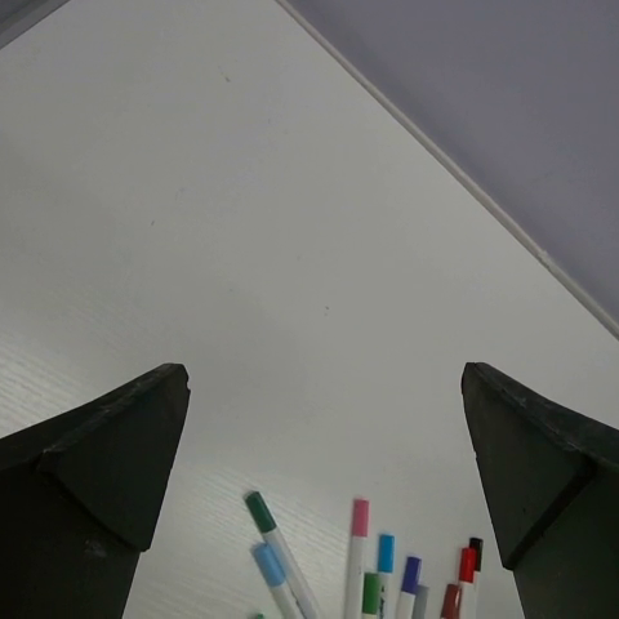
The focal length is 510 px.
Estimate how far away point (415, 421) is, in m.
0.50
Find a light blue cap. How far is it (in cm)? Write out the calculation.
Pixel: (272, 573)
Edges: (259, 544), (279, 586)
Span in the image = √((279 - 259)² + (586 - 544)²) = 47 px
Actual span ≈ 3.5 cm
Distance = focal length · actual span / span in the image = 510 · 3.5 / 47 = 38.0 cm
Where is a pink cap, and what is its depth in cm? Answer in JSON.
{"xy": [361, 506], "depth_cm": 44.0}
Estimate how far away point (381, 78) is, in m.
0.59
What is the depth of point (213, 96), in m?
0.47
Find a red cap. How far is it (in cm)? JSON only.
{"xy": [467, 553], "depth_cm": 49.0}
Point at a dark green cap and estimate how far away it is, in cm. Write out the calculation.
Pixel: (261, 516)
Edges: (250, 492), (269, 530)
Span in the image = √((269 - 250)² + (530 - 492)²) = 42 px
Actual span ≈ 3.3 cm
Distance = focal length · actual span / span in the image = 510 · 3.3 / 42 = 40.1 cm
